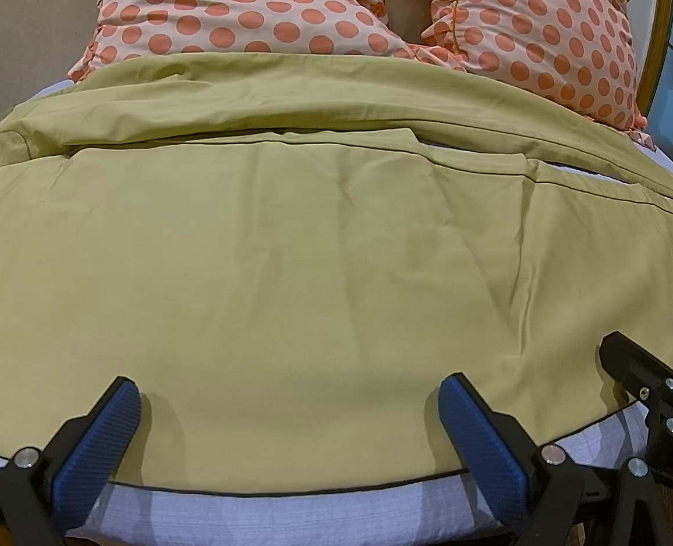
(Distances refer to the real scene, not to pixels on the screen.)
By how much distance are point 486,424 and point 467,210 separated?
0.135 meters

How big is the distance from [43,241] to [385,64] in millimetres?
364

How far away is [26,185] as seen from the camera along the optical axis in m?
0.177

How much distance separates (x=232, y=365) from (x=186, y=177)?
129 millimetres

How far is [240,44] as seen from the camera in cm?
33.3

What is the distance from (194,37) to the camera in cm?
31.8

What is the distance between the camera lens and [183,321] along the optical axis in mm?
126

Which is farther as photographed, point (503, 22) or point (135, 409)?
point (503, 22)

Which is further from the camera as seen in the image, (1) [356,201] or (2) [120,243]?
(1) [356,201]

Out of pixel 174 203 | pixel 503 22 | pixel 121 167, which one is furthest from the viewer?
pixel 503 22

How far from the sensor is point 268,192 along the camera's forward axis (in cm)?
18.4

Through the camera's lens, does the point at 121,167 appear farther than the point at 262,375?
Yes

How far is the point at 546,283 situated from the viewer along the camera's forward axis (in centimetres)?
16.0

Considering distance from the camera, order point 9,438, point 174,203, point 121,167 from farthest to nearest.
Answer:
point 121,167 → point 174,203 → point 9,438

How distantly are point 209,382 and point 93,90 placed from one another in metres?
0.345

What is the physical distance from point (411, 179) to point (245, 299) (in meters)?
0.123

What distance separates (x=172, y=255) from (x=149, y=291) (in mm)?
22

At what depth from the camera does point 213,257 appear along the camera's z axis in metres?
0.150

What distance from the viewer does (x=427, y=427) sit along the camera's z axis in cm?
10.8

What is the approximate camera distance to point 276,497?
0.297 feet

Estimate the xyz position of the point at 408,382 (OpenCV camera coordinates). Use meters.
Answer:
(0.025, 0.037, 0.118)

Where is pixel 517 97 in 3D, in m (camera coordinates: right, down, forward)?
(0.212, -0.198, 0.336)

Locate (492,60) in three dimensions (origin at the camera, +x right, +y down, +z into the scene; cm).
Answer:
(21.2, -27.6, 37.6)
